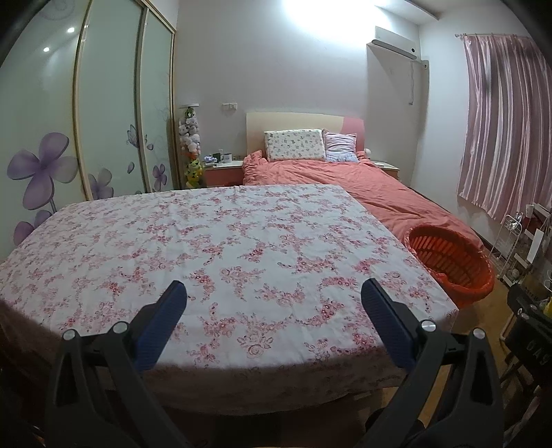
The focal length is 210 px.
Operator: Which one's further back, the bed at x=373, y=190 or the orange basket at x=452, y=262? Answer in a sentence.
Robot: Between the orange basket at x=452, y=262 and the bed at x=373, y=190, the one that lies farther from the camera is the bed.
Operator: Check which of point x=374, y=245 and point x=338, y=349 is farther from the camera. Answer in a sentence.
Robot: Between point x=374, y=245 and point x=338, y=349, the greater distance from the camera belongs to point x=374, y=245.
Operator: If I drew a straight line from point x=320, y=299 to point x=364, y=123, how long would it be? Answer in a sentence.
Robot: The segment joining point x=320, y=299 and point x=364, y=123 has a length of 2.787 m.
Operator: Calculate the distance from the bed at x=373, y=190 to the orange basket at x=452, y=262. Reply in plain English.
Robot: Straight-line distance, the bed at x=373, y=190 to the orange basket at x=452, y=262: 1.138 m.
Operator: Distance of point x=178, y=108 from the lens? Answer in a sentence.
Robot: The camera is separated from point x=178, y=108 by 1.969 m.
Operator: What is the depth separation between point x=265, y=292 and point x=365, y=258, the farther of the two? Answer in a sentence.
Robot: Point x=365, y=258 is farther from the camera than point x=265, y=292 by 0.067 m.
